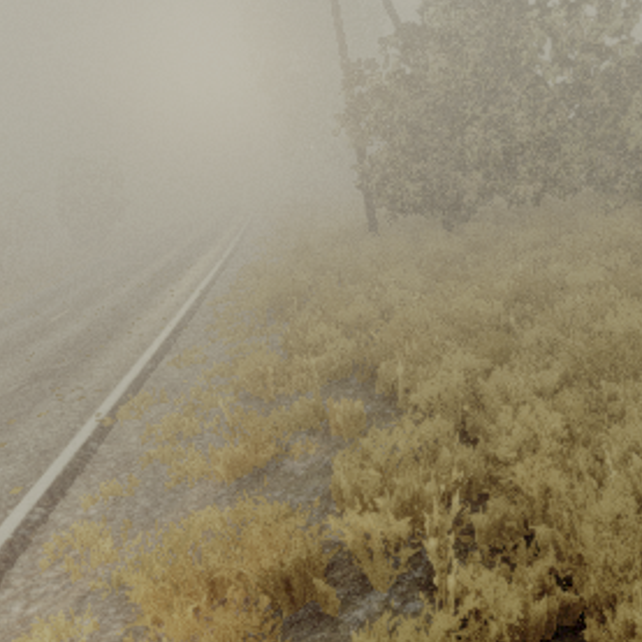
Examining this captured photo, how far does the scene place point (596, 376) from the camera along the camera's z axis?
6.75 m

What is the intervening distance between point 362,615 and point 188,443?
4037mm

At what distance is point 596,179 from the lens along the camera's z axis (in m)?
16.0

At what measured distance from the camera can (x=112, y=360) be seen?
12992 mm

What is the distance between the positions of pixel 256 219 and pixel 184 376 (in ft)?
105

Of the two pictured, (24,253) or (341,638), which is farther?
(24,253)

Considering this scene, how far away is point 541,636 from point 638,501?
1.30 meters

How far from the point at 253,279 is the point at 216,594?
45.9 feet

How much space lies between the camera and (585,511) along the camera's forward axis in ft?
14.6

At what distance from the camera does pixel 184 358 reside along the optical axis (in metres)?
12.1

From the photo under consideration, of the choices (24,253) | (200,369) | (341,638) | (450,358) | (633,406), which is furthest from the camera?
(24,253)

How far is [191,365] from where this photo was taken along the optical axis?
12.1 meters

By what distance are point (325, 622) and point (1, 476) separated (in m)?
5.10

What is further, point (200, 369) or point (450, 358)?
point (200, 369)

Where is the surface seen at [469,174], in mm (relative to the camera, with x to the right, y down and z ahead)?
(3662, -3599, 17529)

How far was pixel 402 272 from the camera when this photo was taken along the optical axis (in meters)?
13.7

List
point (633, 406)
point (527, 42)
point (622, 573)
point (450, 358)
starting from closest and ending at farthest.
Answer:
1. point (622, 573)
2. point (633, 406)
3. point (450, 358)
4. point (527, 42)

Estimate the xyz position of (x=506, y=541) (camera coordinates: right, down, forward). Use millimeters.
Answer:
(1283, 1474, 5083)

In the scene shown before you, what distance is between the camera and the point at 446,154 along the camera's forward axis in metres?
17.7

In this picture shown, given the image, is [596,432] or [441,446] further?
[441,446]

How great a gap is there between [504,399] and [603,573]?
112 inches
